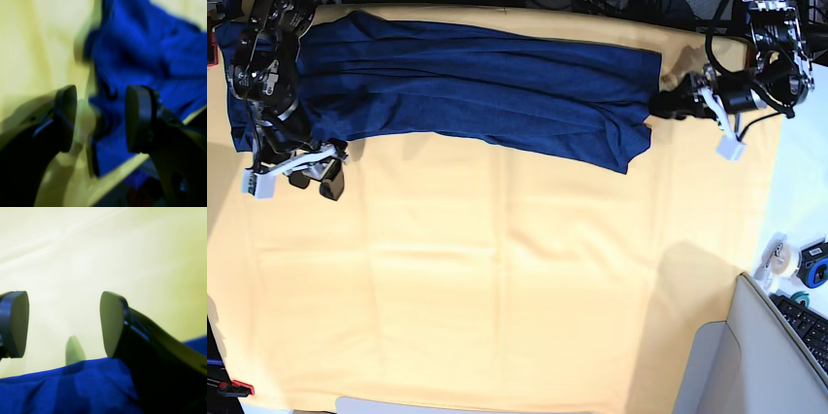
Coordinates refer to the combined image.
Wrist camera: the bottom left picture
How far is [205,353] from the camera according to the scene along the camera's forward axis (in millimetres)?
161

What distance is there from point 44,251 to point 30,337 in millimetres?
124

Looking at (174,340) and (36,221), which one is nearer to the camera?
(174,340)

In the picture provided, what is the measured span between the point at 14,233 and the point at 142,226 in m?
0.195

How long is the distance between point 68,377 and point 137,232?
189 millimetres

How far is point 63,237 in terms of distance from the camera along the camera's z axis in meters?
0.216

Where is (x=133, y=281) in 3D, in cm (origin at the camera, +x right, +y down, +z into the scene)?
(3.2, -3.2, 18.8)

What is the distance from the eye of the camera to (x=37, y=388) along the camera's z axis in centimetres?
17.1

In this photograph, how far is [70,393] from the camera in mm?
166

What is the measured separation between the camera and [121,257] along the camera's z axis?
0.646 feet

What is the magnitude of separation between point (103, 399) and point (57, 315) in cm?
10.5

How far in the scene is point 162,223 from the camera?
19.8cm

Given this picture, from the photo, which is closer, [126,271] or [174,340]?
[174,340]

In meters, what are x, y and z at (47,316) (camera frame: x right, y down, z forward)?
(-0.072, 0.007, 0.194)

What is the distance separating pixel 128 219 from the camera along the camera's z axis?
0.677ft

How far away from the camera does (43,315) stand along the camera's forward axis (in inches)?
7.66
